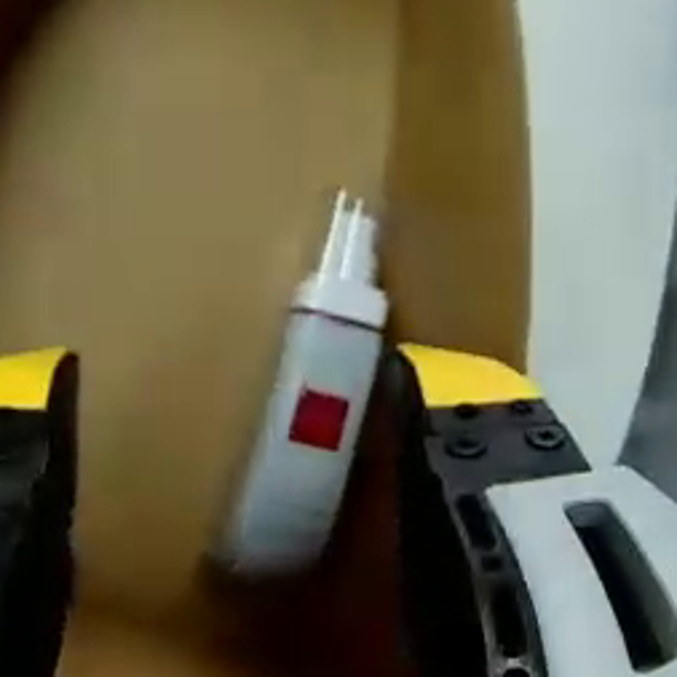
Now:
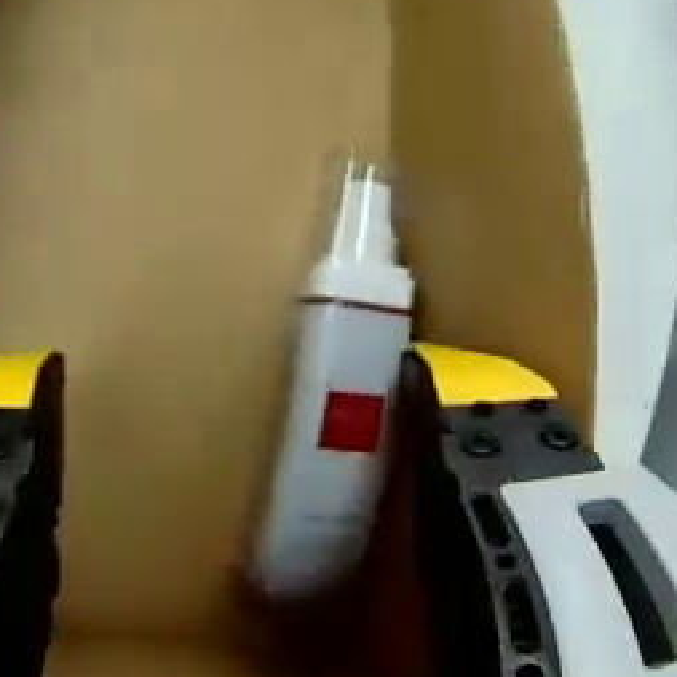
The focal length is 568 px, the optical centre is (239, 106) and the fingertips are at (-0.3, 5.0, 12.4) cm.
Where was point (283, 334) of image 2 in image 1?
[270, 340]
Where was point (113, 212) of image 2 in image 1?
[131, 229]
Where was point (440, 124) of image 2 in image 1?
[424, 168]
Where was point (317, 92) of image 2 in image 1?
[322, 134]
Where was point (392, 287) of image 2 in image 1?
[369, 305]
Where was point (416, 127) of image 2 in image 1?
[405, 170]
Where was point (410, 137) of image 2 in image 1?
[400, 179]
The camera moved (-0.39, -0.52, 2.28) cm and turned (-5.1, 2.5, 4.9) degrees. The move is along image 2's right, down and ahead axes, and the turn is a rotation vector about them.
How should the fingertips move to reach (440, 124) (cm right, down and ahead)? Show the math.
In image 1: (424, 168)
Lens distortion: small
With the camera's turn undone = (424, 168) rotated by (5.1, -2.5, -4.9) degrees = (399, 102)
Parallax in x = 399 - 440 = -41 px
Pixels from centre = 399 - 239 = 160 px
Depth = (focal length * move right - pixels from centre * move ahead) / parallax = (568 * (-0.39) - 160 * 2.28) / (-41) = (-221.52 - 364.8) / (-41) = -586.32 / (-41) = 14.3 cm
Right of the camera: about 5.3 cm
Down from the camera: about 0.5 cm
From the fingertips = (right, down, depth) - fingertips = (5.3, 0.5, 14.3) - (-0.3, 5.0, 12.4) = (5.6, -4.5, 1.9) cm
Would closing now pinch that exact spot? no
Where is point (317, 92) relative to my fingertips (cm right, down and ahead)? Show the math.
In image 1: (322, 134)
Lens distortion: small
With the camera's turn undone = (322, 134) rotated by (5.1, -2.5, -4.9) degrees = (297, 77)
Parallax in x = 297 - 317 = -20 px
Pixels from centre = 297 - 239 = 58 px
Depth = (focal length * move right - pixels from centre * move ahead) / parallax = (568 * (-0.39) - 58 * 2.28) / (-20) = (-221.52 - 132.24) / (-20) = -353.76 / (-20) = 17.7 cm
Right of the camera = (x - centre x) * depth / focal length = (317 - 239) * 17.7 / 568 = 2.4 cm
Down from the camera = (y - centre y) * depth / focal length = (92 - 106) * 17.7 / 568 = -0.4 cm
From the fingertips = (right, down, depth) - fingertips = (2.4, -0.4, 17.7) - (-0.3, 5.0, 12.4) = (2.7, -5.4, 5.3) cm
Would closing now pinch that exact spot? no
